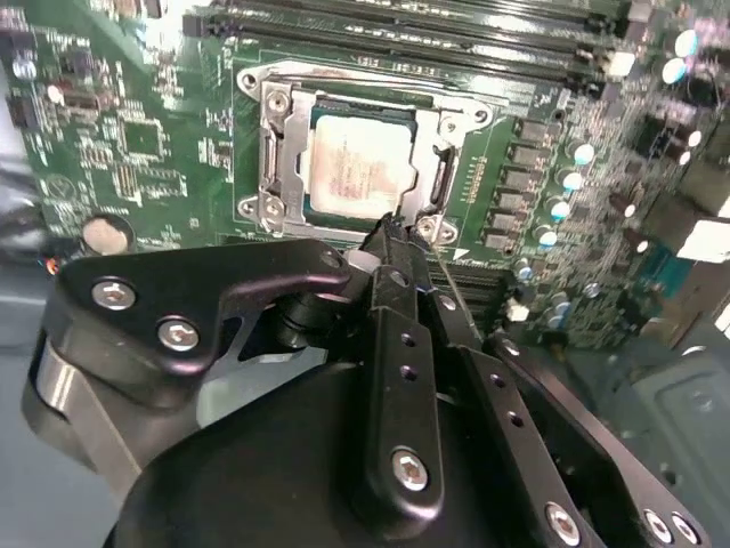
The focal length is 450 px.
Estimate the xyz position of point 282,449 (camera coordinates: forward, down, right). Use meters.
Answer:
(0.064, 0.025, -0.011)

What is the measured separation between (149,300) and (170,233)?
15.7 cm

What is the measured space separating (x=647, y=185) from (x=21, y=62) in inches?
10.41

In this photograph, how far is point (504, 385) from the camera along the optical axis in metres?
0.09

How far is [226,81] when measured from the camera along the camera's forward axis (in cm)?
17.8

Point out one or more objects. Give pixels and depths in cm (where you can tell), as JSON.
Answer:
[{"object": "thin metal rod", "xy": [449, 281]}, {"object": "green motherboard", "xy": [136, 127], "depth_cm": 18.8}, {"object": "cpu cover", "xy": [278, 159], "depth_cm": 19.0}]

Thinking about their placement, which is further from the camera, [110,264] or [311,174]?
[311,174]

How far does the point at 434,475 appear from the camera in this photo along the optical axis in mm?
63

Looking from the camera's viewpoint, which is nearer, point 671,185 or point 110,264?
point 110,264

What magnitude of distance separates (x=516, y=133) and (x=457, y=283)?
78mm

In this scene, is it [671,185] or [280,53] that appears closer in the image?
[280,53]

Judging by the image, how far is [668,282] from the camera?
21.8cm

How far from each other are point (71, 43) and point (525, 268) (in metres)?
0.21

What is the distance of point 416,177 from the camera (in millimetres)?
193

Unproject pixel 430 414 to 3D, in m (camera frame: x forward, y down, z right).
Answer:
(0.074, 0.023, 0.011)

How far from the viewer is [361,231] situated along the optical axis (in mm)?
211

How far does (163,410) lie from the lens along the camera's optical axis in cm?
6.7

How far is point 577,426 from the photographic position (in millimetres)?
97
